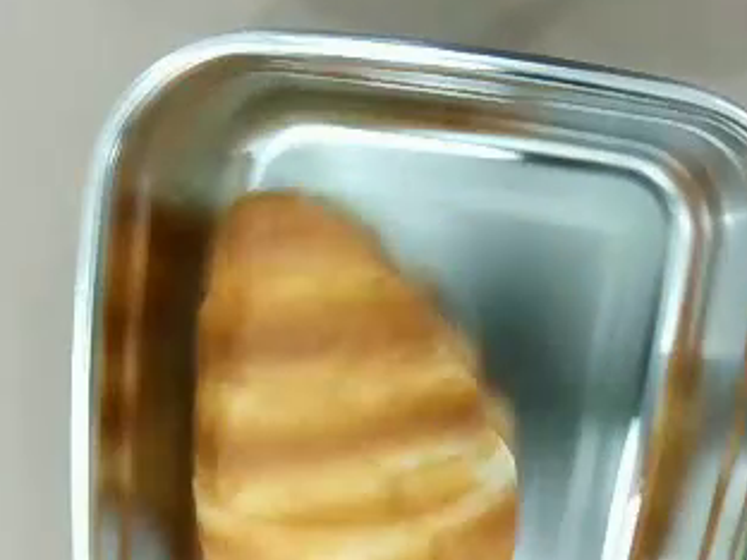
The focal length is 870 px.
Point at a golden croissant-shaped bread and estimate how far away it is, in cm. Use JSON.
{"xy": [355, 479], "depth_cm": 16.3}
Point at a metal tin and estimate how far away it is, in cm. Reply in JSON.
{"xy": [606, 223], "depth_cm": 18.6}
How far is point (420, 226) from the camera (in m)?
0.189
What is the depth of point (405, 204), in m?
0.188
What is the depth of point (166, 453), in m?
0.181
